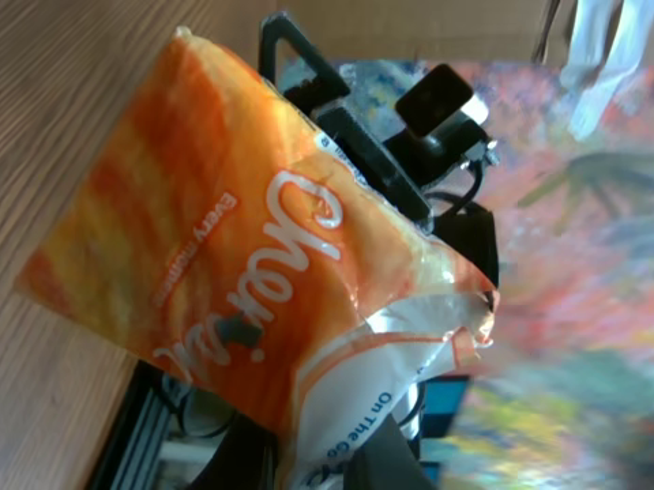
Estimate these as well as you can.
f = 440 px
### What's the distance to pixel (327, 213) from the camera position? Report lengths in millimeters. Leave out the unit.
74

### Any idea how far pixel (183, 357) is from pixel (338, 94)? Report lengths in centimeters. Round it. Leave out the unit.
25

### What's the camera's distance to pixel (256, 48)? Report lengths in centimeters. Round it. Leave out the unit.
61

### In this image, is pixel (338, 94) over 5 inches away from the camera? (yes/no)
Yes

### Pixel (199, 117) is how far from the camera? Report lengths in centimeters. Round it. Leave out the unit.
8

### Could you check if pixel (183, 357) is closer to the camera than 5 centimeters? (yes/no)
No

